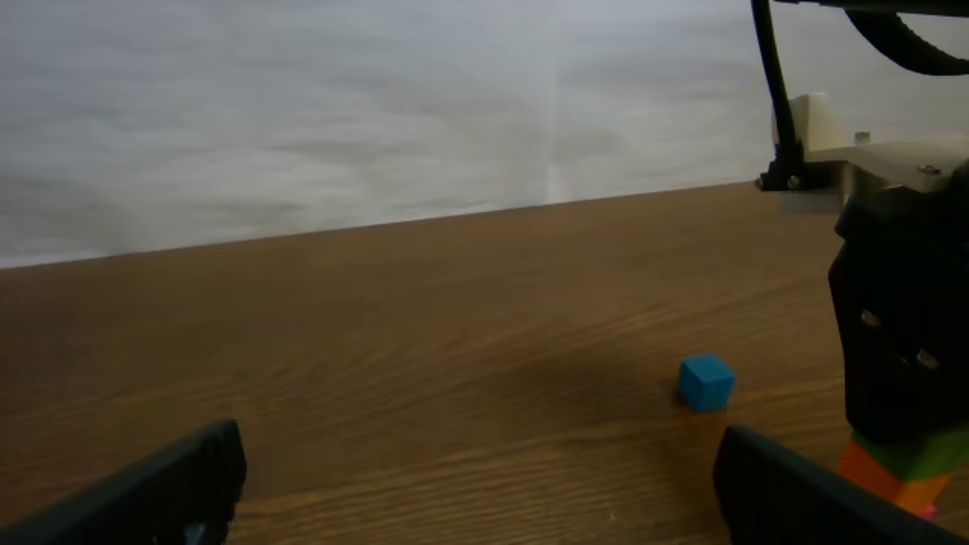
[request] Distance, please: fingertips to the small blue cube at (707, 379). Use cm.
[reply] approx. 28.6 cm
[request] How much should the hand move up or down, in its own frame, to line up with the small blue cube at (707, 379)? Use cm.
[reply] down by 13.8 cm
